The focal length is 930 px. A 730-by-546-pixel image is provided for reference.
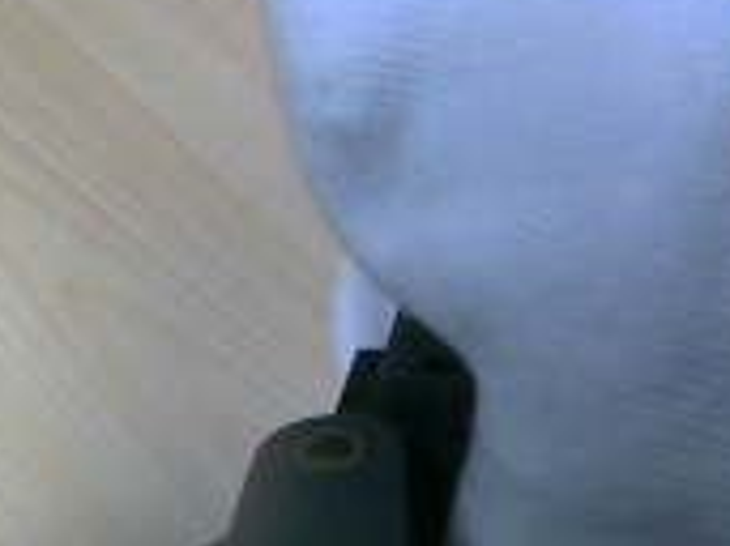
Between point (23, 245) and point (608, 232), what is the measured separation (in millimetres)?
162

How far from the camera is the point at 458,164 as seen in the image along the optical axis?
0.07 m

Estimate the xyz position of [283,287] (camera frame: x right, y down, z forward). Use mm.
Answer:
(-15, 3, 184)

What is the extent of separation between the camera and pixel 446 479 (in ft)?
0.27

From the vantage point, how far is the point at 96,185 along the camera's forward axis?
0.655 ft

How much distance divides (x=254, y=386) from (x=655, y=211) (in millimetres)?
128

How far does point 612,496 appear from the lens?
74 mm

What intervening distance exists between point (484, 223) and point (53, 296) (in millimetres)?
147

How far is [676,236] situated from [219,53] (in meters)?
0.14

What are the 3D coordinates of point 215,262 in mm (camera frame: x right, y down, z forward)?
(-28, -2, 189)

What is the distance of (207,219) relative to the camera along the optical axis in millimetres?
190

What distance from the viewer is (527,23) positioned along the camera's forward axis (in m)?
0.07

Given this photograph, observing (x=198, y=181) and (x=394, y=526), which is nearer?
(x=394, y=526)

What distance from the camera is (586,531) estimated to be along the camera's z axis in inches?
2.96

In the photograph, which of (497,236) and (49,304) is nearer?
(497,236)

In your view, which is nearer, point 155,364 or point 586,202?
point 586,202

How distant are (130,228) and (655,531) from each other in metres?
0.14

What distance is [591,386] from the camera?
0.07 m

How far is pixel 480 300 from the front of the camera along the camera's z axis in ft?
0.25

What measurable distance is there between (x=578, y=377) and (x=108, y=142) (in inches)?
5.80

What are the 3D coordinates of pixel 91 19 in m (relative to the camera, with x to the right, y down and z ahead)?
(-0.055, -0.052, 0.202)
